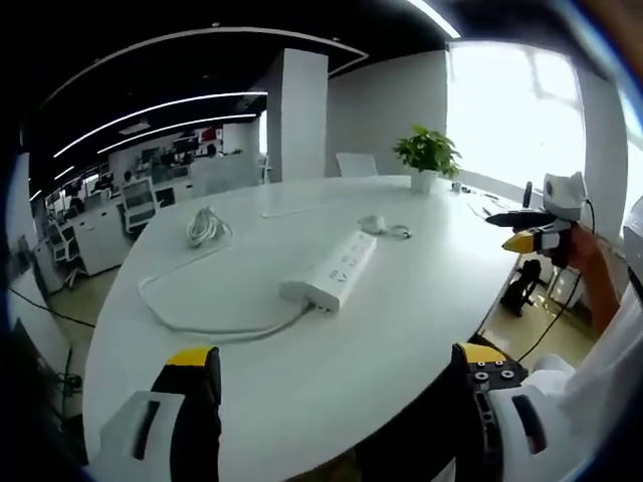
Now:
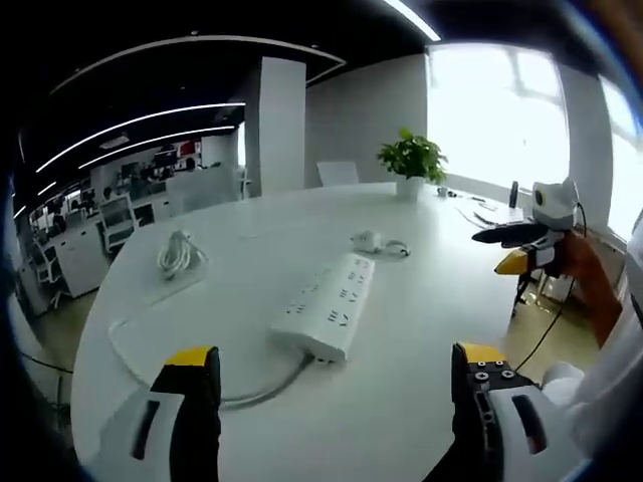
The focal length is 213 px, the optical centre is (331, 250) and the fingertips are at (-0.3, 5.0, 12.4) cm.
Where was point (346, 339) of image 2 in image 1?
[342, 292]
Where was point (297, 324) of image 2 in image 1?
[303, 278]
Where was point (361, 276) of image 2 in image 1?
[362, 248]
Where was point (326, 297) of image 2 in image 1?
[330, 261]
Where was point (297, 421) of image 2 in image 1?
[295, 351]
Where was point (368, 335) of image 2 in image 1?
[365, 292]
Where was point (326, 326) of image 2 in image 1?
[326, 281]
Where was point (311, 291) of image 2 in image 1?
[318, 256]
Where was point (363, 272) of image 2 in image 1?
[364, 245]
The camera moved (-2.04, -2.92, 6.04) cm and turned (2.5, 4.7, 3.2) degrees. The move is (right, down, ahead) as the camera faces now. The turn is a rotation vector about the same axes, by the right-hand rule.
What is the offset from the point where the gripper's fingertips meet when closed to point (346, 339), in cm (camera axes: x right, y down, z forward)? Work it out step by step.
Same point in image 1: (342, 292)
Lens distortion: too large to triangulate
Estimated depth ≈ 21.2 cm
Right of the camera ≈ 1.5 cm
Down from the camera ≈ 9.5 cm
From the fingertips = (right, down, depth) − fingertips = (1.5, 9.5, 21.2) − (-0.3, 5.0, 12.4) = (1.8, 4.5, 8.8) cm
Would the fingertips close on that exact spot? no
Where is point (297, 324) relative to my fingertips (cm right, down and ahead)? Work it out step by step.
Same point in image 1: (303, 278)
Lens distortion: too large to triangulate
Estimated depth ≈ 21.8 cm
Right of the camera ≈ -3.7 cm
Down from the camera ≈ 8.0 cm
From the fingertips = (right, down, depth) − fingertips = (-3.7, 8.0, 21.8) − (-0.3, 5.0, 12.4) = (-3.4, 3.0, 9.4) cm
Would the fingertips close on that exact spot? no
